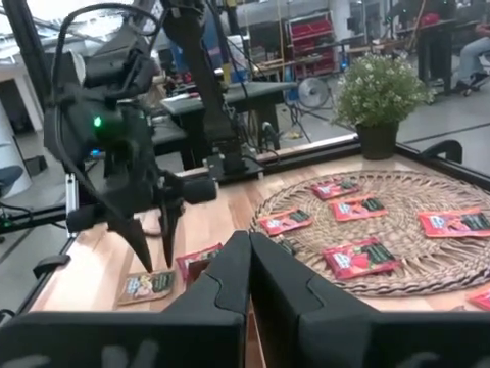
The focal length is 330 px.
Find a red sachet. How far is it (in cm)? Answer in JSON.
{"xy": [361, 259], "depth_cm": 41.0}
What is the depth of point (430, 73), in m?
4.066
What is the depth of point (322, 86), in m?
4.399
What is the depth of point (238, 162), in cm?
78.0
